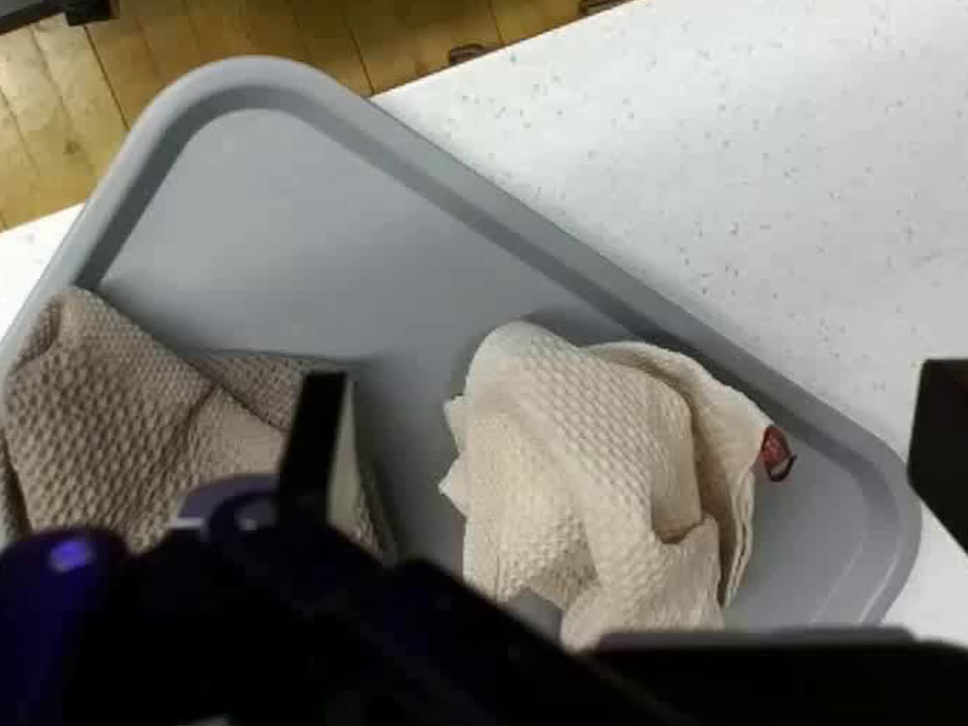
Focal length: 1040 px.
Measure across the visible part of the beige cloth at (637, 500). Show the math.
Real size: about 12.5 cm
Opposite edges: (451, 467), (752, 521)
Apparent size = sqrt((752 - 451)^2 + (521 - 467)^2) = 306 px
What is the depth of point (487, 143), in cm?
44.7
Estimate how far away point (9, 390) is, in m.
0.381
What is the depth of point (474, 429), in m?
0.431
